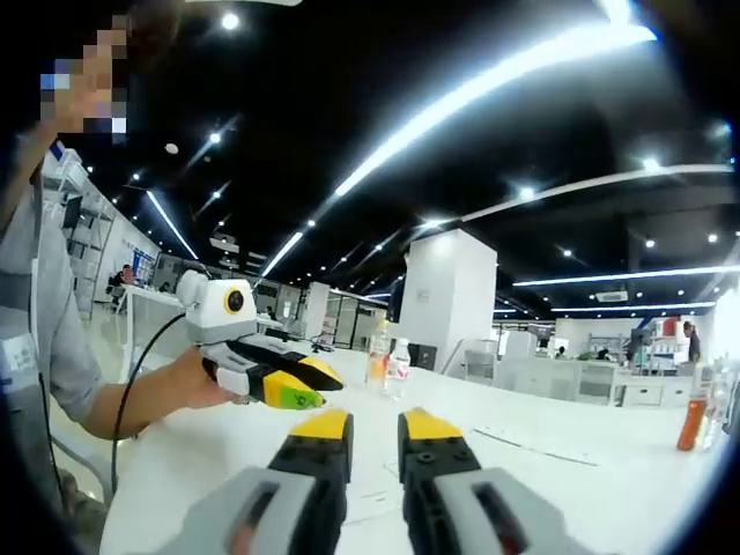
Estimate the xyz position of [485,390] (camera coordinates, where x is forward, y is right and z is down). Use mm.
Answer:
(954, 501, 426)

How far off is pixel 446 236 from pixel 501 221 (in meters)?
0.879

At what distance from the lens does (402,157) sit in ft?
8.087

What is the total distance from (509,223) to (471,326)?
5.386 feet

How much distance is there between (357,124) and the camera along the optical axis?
6.701 ft

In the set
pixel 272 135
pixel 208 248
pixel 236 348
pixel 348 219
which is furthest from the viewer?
pixel 208 248

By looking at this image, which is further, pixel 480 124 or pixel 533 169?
pixel 533 169

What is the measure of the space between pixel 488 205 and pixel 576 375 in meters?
2.673

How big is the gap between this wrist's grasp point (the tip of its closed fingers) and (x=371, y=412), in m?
0.426

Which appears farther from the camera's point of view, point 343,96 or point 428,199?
point 428,199

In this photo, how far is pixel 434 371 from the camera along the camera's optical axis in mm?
2957

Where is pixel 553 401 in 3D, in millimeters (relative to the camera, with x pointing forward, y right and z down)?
(703, 713, 422)

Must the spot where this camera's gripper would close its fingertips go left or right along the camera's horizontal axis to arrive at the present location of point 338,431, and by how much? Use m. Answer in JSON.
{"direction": "left", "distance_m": 0.025}

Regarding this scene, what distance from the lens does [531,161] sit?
1942mm

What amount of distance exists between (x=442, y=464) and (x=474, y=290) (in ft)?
11.717

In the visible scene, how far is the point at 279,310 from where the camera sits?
18.680 ft

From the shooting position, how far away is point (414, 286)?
3.703 meters

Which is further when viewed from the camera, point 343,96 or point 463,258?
point 463,258

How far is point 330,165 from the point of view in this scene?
2.733 meters

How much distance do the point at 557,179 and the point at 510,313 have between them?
3906mm

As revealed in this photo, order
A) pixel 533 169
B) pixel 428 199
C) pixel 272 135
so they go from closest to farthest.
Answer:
pixel 533 169
pixel 272 135
pixel 428 199

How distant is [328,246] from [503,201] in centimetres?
355.5

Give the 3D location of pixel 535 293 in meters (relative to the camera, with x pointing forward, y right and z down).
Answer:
(4.996, 3.960, -0.054)

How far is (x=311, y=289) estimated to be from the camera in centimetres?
538.6

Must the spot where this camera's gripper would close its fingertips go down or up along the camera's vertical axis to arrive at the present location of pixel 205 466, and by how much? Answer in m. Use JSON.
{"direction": "down", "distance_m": 0.120}

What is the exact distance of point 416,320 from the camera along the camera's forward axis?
11.432ft

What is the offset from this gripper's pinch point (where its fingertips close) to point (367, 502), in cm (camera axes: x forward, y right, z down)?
(5.3, -1.8, 15.4)
